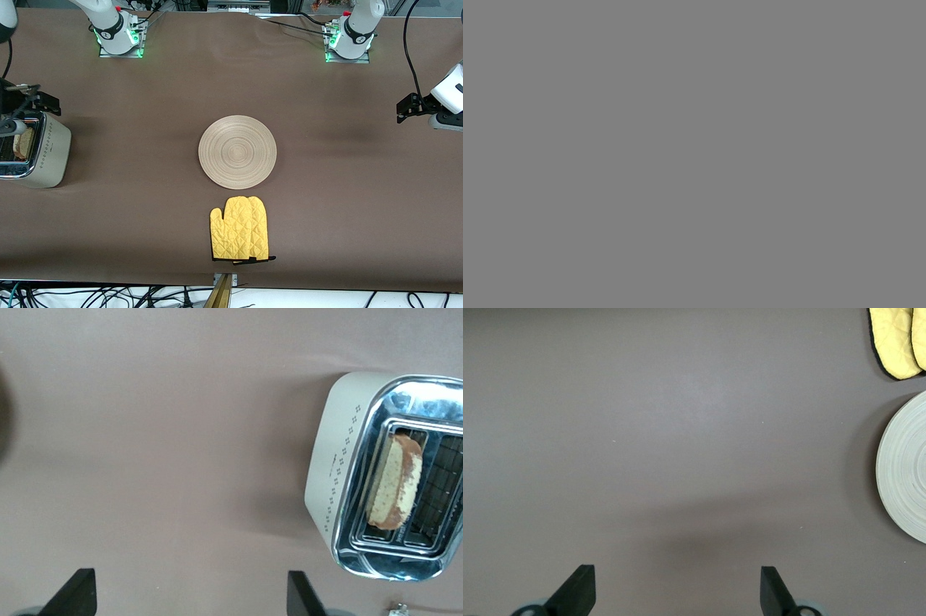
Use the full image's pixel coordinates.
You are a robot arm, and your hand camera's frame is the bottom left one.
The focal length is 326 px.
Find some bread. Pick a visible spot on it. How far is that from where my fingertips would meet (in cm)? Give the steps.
Where the fingertips would meet: pixel (194, 577), depth ~ 16.4 cm
Bread: pixel (394, 480), depth ~ 35.2 cm
Ahead = object depth - fingertip depth = 35.2 - 16.4 = 18.8 cm
Right of the fingertips ~ 20.5 cm
Down from the fingertips ~ -3.7 cm
Straight-line distance = sqrt(ahead**2 + right**2 + down**2) = sqrt(18.8**2 + 20.5**2 + (-3.7)**2) = 28.1 cm
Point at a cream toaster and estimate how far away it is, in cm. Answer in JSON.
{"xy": [340, 466], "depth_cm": 40.0}
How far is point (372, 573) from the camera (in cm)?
40.3
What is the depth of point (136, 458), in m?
0.554
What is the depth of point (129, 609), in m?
0.643
